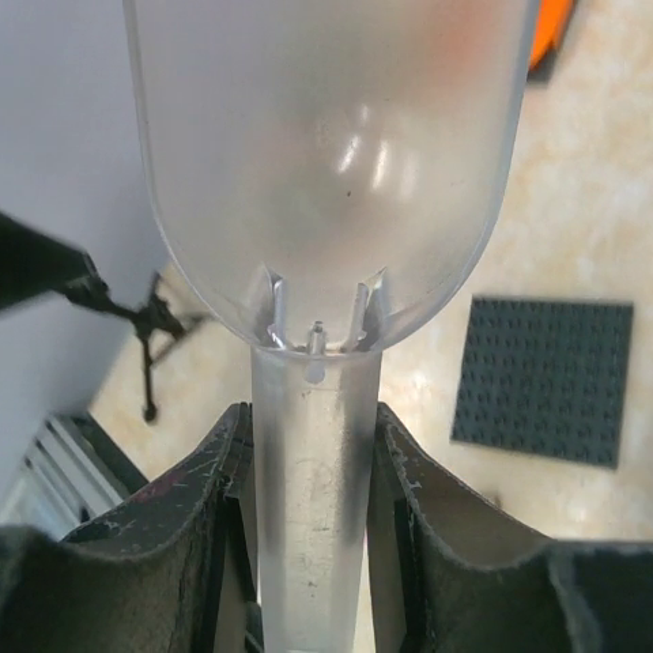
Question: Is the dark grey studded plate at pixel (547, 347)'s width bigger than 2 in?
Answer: Yes

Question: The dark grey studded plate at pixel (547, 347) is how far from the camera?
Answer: 18.5 in

